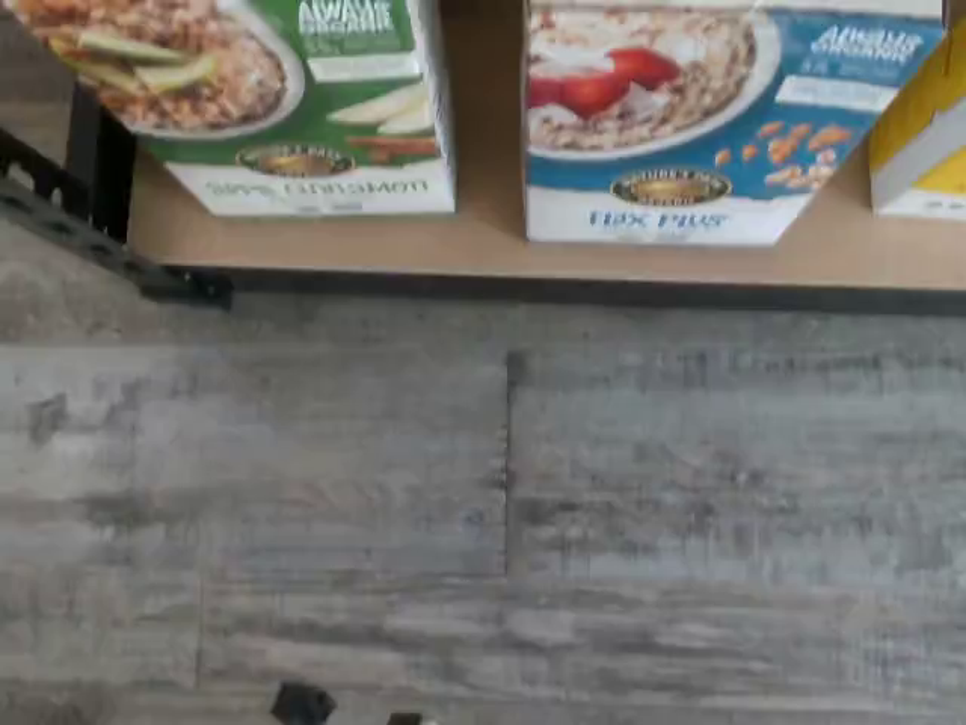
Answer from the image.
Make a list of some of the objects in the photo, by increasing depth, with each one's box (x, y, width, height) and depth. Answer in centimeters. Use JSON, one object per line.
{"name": "blue cereal box", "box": [524, 0, 419, 246], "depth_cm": 33.4}
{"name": "green cereal box", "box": [5, 0, 449, 218], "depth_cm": 34.2}
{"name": "yellow box", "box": [869, 20, 97, 201], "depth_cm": 41.2}

